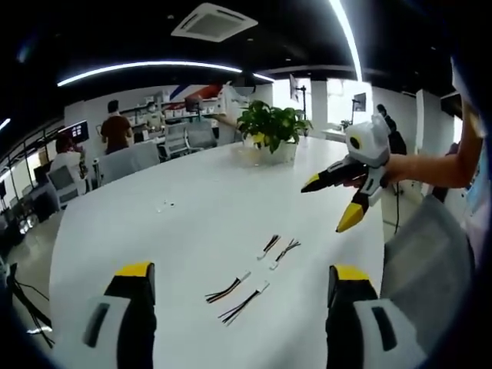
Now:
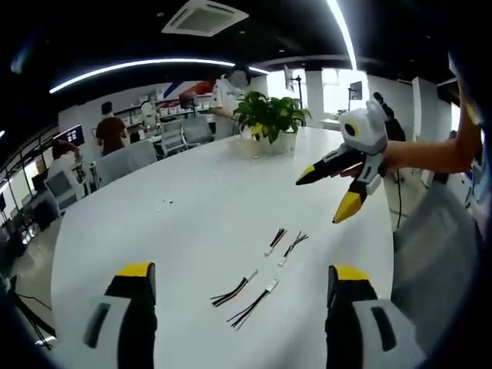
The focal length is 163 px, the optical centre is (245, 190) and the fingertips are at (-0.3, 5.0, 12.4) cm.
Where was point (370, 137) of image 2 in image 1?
[373, 151]
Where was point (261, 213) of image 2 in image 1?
[258, 219]
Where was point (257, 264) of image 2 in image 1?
[250, 266]
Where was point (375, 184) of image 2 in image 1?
[377, 196]
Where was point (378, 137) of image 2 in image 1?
[381, 150]
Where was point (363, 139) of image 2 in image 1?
[367, 152]
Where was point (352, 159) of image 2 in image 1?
[355, 170]
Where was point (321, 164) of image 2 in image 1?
[326, 174]
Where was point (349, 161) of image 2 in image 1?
[353, 172]
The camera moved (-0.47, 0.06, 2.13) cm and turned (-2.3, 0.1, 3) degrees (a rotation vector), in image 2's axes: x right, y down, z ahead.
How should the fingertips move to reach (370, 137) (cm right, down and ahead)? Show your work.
In image 1: (373, 151)
Lens distortion: too large to triangulate
Depth ≈ 17.7 cm
Right of the camera ≈ 18.4 cm
Down from the camera ≈ -7.8 cm
Offset = (right, down, depth) − fingertips = (18.4, -7.8, 17.7) − (-0.3, 5.0, 12.4) = (18.7, -12.8, 5.3) cm
Between the fingers? no
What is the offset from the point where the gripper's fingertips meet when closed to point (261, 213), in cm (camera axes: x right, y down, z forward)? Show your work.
In image 1: (258, 219)
Lens distortion: small
Corrected for the turn = (258, 219) rotated by (2.3, -0.1, -3) degrees = (259, 212)
Shift in x = 259 − 261 = -2 px, too small to triangulate
Depth ≈ 38.8 cm
Right of the camera ≈ 4.0 cm
Down from the camera ≈ 5.4 cm
Offset = (right, down, depth) − fingertips = (4.0, 5.4, 38.8) − (-0.3, 5.0, 12.4) = (4.3, 0.4, 26.4) cm
Between the fingers? no
